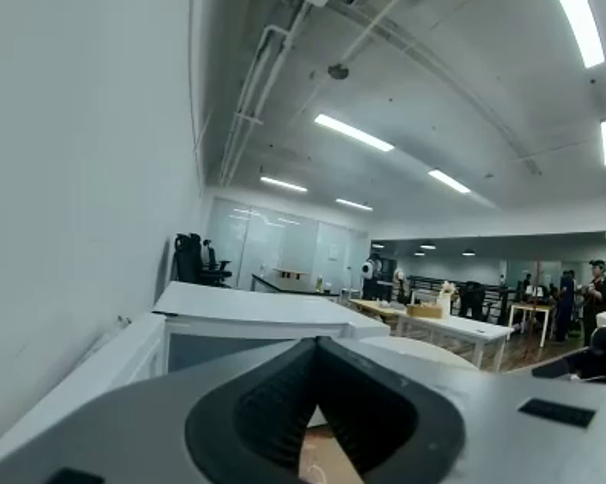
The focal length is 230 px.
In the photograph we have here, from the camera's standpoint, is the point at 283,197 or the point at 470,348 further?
the point at 283,197

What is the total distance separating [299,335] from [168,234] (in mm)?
2062

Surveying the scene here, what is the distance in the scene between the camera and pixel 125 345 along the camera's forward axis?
7.43 inches

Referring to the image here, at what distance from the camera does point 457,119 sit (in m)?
2.809

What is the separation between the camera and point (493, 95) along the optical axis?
6.586 feet

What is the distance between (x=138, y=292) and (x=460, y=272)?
250.48 inches

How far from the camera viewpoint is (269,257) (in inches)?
206.19

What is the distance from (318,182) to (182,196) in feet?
12.358

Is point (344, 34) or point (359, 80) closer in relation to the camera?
point (344, 34)

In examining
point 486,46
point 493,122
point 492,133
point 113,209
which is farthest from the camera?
point 492,133

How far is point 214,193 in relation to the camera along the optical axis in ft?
16.686

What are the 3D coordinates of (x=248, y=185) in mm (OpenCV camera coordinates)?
(-1297, -1324, 5244)

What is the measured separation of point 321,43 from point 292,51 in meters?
0.394

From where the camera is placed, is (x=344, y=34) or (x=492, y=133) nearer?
(x=344, y=34)

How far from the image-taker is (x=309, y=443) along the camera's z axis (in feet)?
1.235

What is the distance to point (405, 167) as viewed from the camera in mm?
4733

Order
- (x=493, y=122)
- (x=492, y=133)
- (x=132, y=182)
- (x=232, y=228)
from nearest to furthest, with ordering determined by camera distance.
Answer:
1. (x=132, y=182)
2. (x=493, y=122)
3. (x=492, y=133)
4. (x=232, y=228)

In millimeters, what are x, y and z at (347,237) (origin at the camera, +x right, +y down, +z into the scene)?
(1089, -110, 5593)

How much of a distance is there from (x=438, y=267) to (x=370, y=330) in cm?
613.5

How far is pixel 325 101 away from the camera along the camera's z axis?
3.221 meters

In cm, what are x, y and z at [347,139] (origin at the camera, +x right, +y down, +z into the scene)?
(86.3, -200.7, 421.1)

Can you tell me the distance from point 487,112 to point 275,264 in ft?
15.768

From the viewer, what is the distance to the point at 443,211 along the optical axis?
16.525 ft
